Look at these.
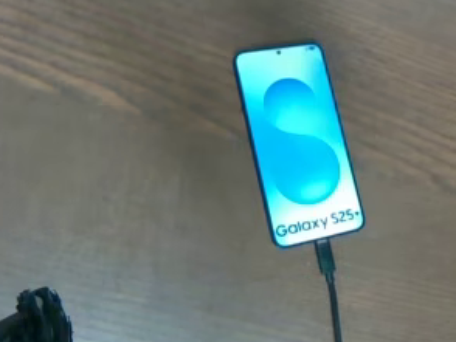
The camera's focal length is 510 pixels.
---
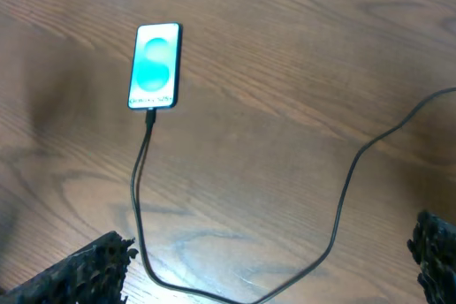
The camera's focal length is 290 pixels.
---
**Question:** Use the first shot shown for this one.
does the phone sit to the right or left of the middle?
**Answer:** right

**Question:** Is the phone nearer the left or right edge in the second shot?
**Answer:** left

